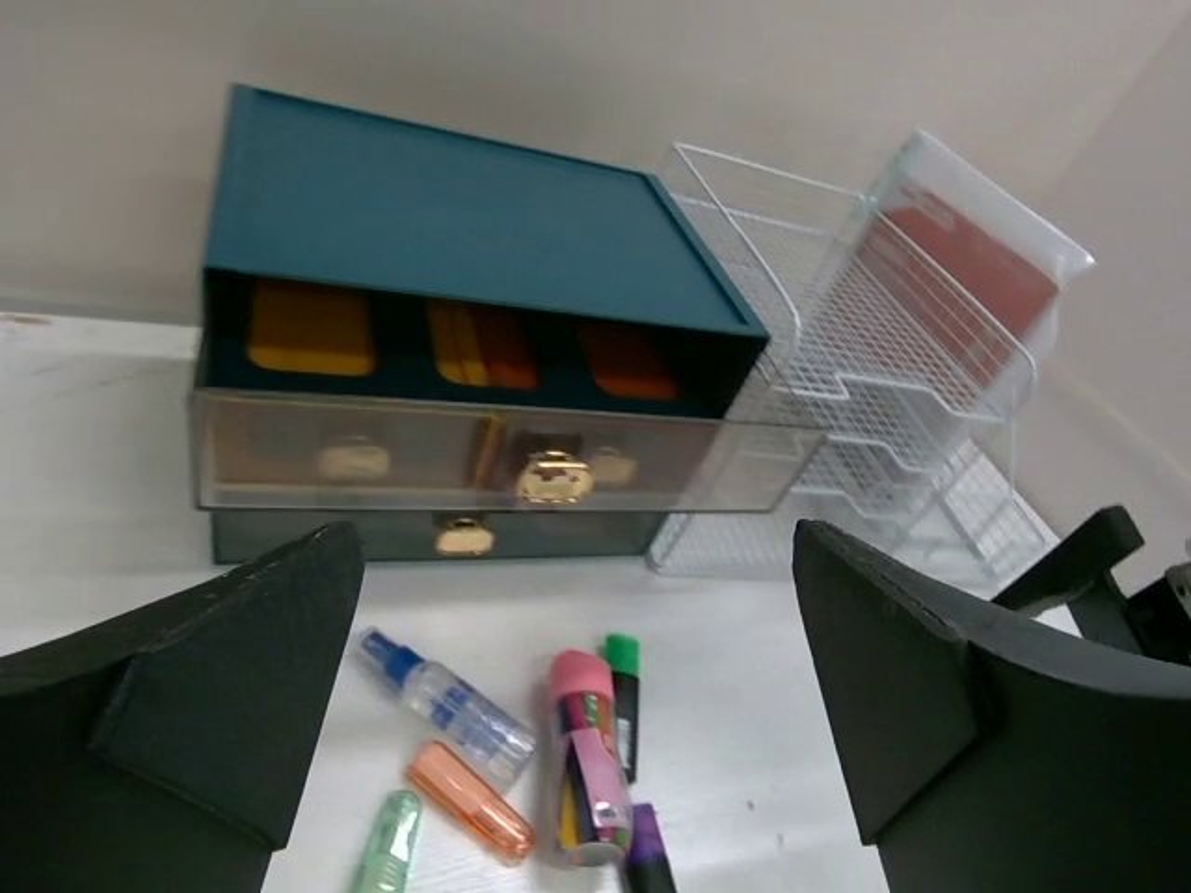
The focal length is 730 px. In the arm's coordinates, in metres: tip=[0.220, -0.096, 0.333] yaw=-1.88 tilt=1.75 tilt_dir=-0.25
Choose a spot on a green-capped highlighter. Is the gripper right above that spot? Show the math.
Green-capped highlighter: at (382, 864)
Spot straight below the gripper: below the picture
Offset right in the picture ~ -0.011 m
Offset up in the picture ~ 0.048 m
Picture right, in the arm's axes = (cos(yaw), sin(yaw)) = (cos(-1.88), sin(-1.88)) = (-0.304, -0.953)
Picture up, in the arm's axes = (-sin(yaw), cos(yaw)) = (0.953, -0.304)
Move = offset right * picture right + offset up * picture up = -0.011 * (-0.304, -0.953) + 0.048 * (0.953, -0.304) = (0.049, -0.004) m
New position = tip + move = (0.220, -0.096) + (0.049, -0.004) = (0.269, -0.100) m
Distance to move = sqrt(0.049**2 + (-0.004)**2) = 0.049 m
Lined up (within 0.02 m)? 0.049 >= 0.02, so no
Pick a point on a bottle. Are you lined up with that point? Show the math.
Bottle: at (494, 743)
Spot straight below the gripper: below the picture
Offset right in the picture ~ 0.038 m
Offset up in the picture ~ 0.117 m
Picture right, in the arm's axes = (cos(yaw), sin(yaw)) = (cos(-1.88), sin(-1.88)) = (-0.304, -0.953)
Picture up, in the arm's axes = (-sin(yaw), cos(yaw)) = (0.953, -0.304)
Move = offset right * picture right + offset up * picture up = 0.038 * (-0.304, -0.953) + 0.117 * (0.953, -0.304) = (0.100, -0.072) m
New position = tip + move = (0.220, -0.096) + (0.100, -0.072) = (0.320, -0.168) m
Distance to move = sqrt(0.100**2 + (-0.072)**2) = 0.123 m
Lined up (within 0.02 m)? 0.123 >= 0.02, so no
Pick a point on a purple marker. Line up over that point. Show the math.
Purple marker: at (646, 866)
Spot straight below the gripper: below the picture
Offset right in the picture ~ 0.136 m
Offset up in the picture ~ 0.062 m
Picture right, in the arm's axes = (cos(yaw), sin(yaw)) = (cos(-1.88), sin(-1.88)) = (-0.304, -0.953)
Picture up, in the arm's axes = (-sin(yaw), cos(yaw)) = (0.953, -0.304)
Move = offset right * picture right + offset up * picture up = 0.136 * (-0.304, -0.953) + 0.062 * (0.953, -0.304) = (0.018, -0.148) m
New position = tip + move = (0.220, -0.096) + (0.018, -0.148) = (0.238, -0.244) m
Distance to move = sqrt(0.018**2 + (-0.148)**2) = 0.149 m
Lined up before moving (within 0.02 m)? 0.149 >= 0.02, so no
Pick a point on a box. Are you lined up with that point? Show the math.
Box: at (456, 324)
Spot straight below the gripper: below the picture
Offset right in the picture ~ -0.042 m
Offset up in the picture ~ 0.335 m
Picture right, in the arm's axes = (cos(yaw), sin(yaw)) = (cos(-1.88), sin(-1.88)) = (-0.304, -0.953)
Picture up, in the arm's axes = (-sin(yaw), cos(yaw)) = (0.953, -0.304)
Move = offset right * picture right + offset up * picture up = -0.042 * (-0.304, -0.953) + 0.335 * (0.953, -0.304) = (0.332, -0.062) m
New position = tip + move = (0.220, -0.096) + (0.332, -0.062) = (0.552, -0.158) m
Distance to move = sqrt(0.332**2 + (-0.062)**2) = 0.338 m
Lined up (within 0.02 m)? 0.338 >= 0.02, so no
